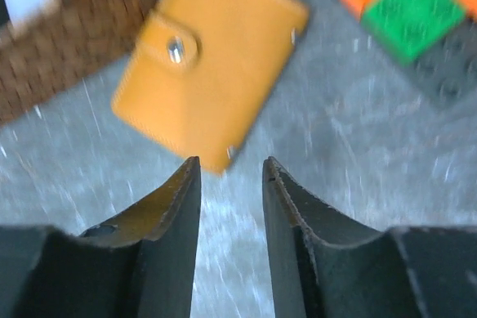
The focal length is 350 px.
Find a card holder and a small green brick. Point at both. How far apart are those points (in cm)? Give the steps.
Card holder: pixel (225, 24), depth ≈ 19.0 cm
Small green brick: pixel (413, 15), depth ≈ 15.9 cm
Gap in the image plane ≈ 8.6 cm
Depth gap = 19.0 - 15.9 = 3.1 cm
Distance = √(gap in the image plane² + depth gap²) = √(8.6² + 3.1²) = 9.1 cm
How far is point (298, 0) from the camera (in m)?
0.20
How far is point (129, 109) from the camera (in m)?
0.21
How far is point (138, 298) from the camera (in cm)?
5.9
